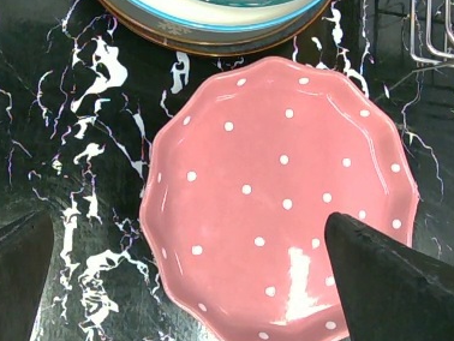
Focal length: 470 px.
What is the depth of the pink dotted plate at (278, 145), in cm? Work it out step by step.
Physical span ≈ 19.0 cm
Opposite edges: (191, 312), (363, 96)
Span in pixels = √((363 - 191)² + (312 - 96)²) = 276 px
Depth = focal length · physical span / span in pixels = 470 · 19.0 / 276 = 32.4 cm
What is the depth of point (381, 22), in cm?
38.2
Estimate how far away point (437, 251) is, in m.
0.37
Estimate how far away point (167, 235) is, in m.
0.30
